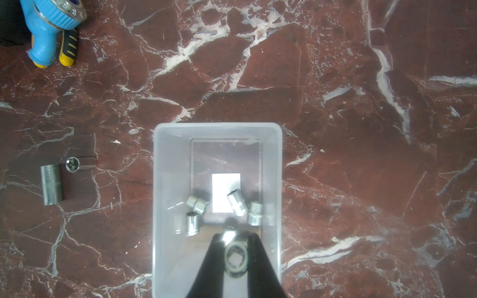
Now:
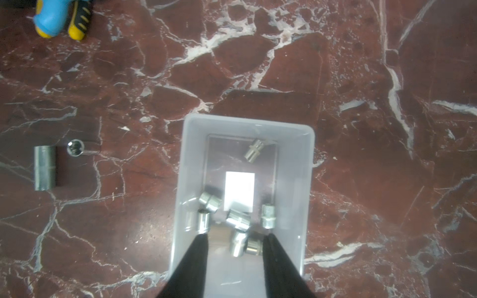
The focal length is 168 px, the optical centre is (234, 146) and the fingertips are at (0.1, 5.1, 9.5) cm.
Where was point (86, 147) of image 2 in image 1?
[82, 163]
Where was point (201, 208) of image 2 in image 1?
[190, 211]
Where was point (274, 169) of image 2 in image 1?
[259, 168]
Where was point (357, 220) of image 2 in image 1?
[352, 213]
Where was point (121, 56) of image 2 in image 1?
[107, 75]
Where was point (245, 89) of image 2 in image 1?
[224, 91]
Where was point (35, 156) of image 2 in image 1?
[41, 174]
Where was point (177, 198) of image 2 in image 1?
[154, 205]
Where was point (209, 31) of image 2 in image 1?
[185, 39]
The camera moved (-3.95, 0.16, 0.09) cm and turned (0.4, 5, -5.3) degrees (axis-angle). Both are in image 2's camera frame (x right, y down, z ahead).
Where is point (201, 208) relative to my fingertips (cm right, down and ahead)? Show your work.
Match in image 1: (190, 211)
Lens distortion: small
Without the rotation = (190, 211) rotated by (-0.4, -5, 5.3) degrees = (168, 209)
Disparity in x = 168 - 201 = -33 px
Pixels from centre = 168 - 234 = -66 px
Depth = (focal length * move right - pixels from centre * move ahead) / disparity = (168 * (-3.95) - (-66) * 0.09) / (-33) = (-663.6 - (-5.94)) / (-33) = -657.66 / (-33) = 19.9 cm
Right of the camera ≈ -3.8 cm
Down from the camera ≈ 6.9 cm
Offset = (right, down, depth) - fingertips = (-3.8, 6.9, 19.9) - (0.1, 5.1, 9.5) = (-3.9, 1.8, 10.4) cm
Between the fingers? no
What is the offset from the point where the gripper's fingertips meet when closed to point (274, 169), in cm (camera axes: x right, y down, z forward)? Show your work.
Match in image 1: (259, 168)
Lens distortion: small
Without the rotation = (259, 168) rotated by (-0.4, -5, 5.3) degrees = (242, 171)
Disparity in x = 242 - 274 = -32 px
Pixels from centre = 242 - 234 = 8 px
Depth = (focal length * move right - pixels from centre * move ahead) / disparity = (168 * (-3.95) - 8 * 0.09) / (-32) = (-663.6 - 0.72) / (-32) = -664.32 / (-32) = 20.8 cm
Right of the camera ≈ 5.0 cm
Down from the camera ≈ 2.7 cm
Offset = (right, down, depth) - fingertips = (5.0, 2.7, 20.8) - (0.1, 5.1, 9.5) = (4.9, -2.4, 11.3) cm
Between the fingers? no
